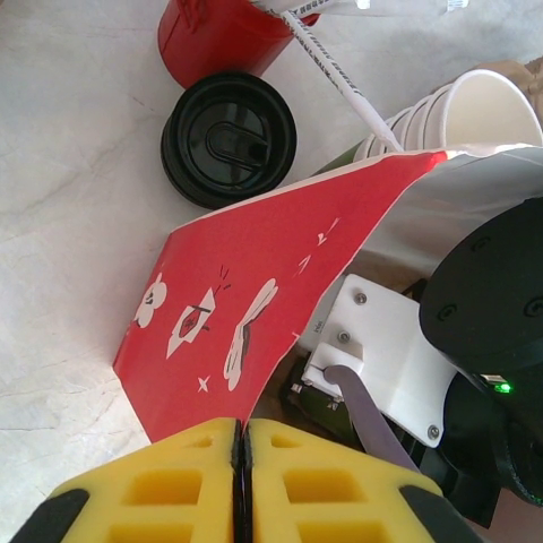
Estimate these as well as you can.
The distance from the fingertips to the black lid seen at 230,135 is twenty-seven centimetres.
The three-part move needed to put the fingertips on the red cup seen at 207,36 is two centimetres to the left, eight centimetres up and twenty-seven centimetres forward.
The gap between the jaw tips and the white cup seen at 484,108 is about twenty-seven centimetres.
